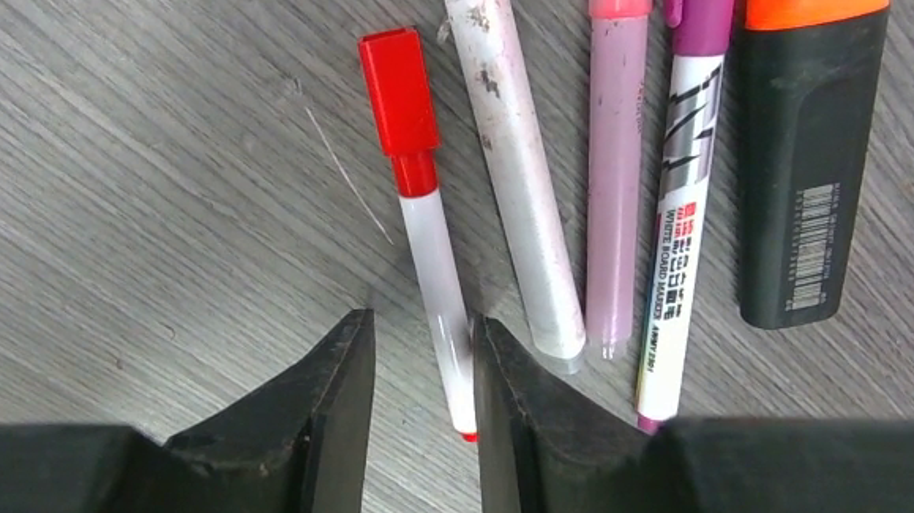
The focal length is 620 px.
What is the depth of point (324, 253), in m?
0.15
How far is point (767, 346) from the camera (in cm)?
16.8
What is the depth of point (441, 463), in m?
0.18
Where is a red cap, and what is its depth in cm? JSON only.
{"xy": [389, 54], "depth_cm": 12.1}
